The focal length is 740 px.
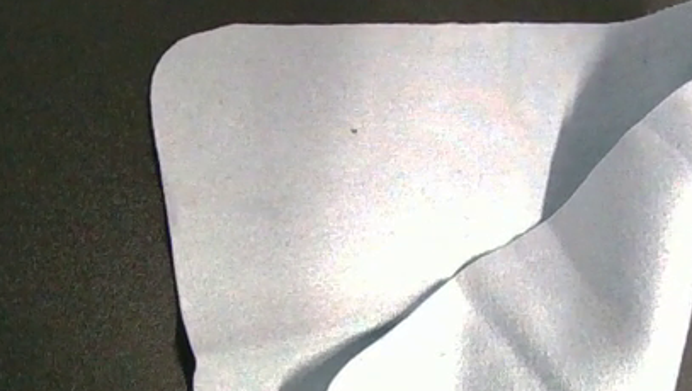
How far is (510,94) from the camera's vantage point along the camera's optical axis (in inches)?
5.54

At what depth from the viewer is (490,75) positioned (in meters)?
0.140

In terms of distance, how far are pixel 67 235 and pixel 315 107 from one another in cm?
4.4

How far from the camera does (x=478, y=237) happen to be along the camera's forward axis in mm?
132

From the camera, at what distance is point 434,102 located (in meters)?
0.133

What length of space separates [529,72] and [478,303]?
4.7cm

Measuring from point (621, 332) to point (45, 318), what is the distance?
0.092 meters

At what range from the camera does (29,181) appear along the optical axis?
102 mm

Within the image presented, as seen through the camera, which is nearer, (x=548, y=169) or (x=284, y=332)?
(x=284, y=332)

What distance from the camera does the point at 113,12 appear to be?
0.110 metres

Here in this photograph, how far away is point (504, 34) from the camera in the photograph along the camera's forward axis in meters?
0.142

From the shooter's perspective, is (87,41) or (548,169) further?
(548,169)

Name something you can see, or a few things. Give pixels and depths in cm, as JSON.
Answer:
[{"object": "light-blue cloth", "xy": [357, 179], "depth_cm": 12.5}]

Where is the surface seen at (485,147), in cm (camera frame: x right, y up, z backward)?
(2.5, 0.9, -13.6)

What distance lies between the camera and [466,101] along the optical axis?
0.136 meters

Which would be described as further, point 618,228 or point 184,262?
point 618,228

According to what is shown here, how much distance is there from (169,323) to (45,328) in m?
0.017

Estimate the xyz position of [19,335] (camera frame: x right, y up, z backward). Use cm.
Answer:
(-4.5, -1.9, -9.9)
